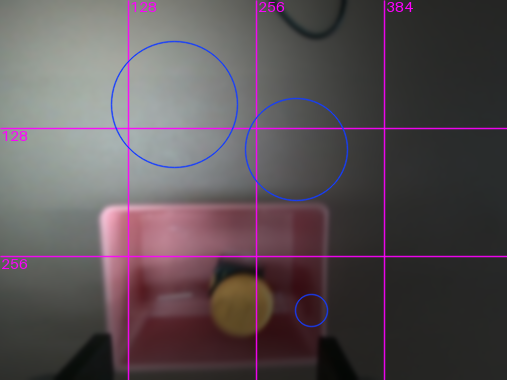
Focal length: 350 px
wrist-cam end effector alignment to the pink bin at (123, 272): 3 inches left, 0 inches up
